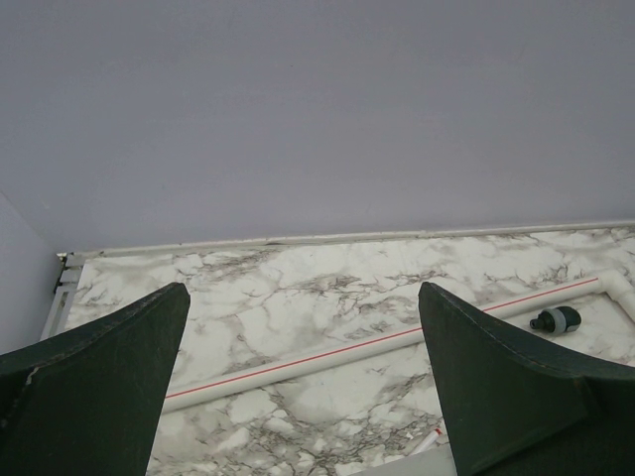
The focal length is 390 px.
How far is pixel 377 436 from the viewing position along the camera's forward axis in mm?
478

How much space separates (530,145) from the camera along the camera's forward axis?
553 millimetres

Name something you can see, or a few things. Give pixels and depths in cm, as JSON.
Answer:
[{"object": "wall", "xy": [317, 99], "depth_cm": 46.4}]

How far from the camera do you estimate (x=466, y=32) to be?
1.358 feet

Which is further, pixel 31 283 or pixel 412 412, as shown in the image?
pixel 31 283

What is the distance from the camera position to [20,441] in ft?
0.223

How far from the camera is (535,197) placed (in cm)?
64.7

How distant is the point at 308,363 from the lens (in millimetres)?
523

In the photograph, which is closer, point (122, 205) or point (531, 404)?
point (531, 404)

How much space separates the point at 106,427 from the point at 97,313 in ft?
1.796

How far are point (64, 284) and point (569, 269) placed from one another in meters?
0.823

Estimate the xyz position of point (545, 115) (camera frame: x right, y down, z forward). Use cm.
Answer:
(29.9, -17.0, 51.4)

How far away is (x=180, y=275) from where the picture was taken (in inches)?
24.00

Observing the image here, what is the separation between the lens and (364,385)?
1.691 ft

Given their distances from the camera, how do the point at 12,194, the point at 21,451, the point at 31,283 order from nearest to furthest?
the point at 21,451
the point at 12,194
the point at 31,283

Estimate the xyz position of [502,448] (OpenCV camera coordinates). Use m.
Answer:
(0.038, 0.044, 0.081)

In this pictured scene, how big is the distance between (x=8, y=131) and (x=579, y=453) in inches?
23.49

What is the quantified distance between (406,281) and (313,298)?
15.2 cm
